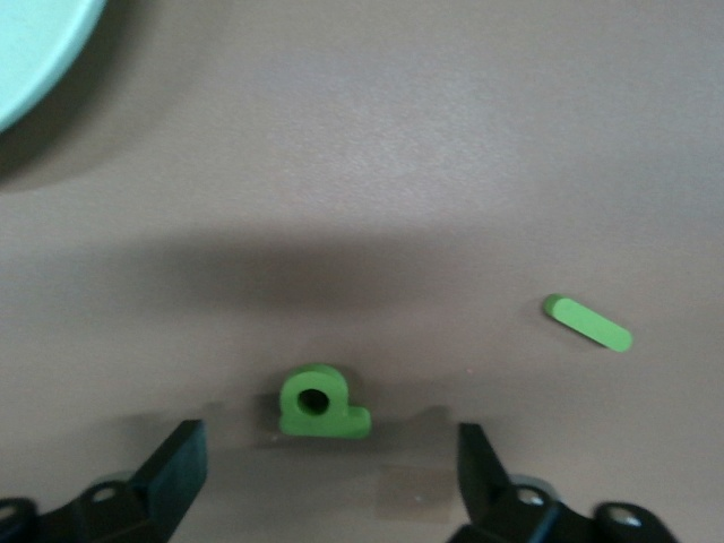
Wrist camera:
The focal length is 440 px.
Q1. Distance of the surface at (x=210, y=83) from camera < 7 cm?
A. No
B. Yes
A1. A. No

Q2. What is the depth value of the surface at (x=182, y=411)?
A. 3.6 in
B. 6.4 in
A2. B. 6.4 in

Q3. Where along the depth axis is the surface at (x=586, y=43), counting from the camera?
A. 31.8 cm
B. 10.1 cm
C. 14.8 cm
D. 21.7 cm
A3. C. 14.8 cm

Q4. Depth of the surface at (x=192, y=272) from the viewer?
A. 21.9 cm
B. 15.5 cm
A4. B. 15.5 cm

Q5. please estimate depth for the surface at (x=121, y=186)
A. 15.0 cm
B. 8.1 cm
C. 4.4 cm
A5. A. 15.0 cm

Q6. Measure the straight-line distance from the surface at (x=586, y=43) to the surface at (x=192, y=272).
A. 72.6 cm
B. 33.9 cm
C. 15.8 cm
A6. C. 15.8 cm

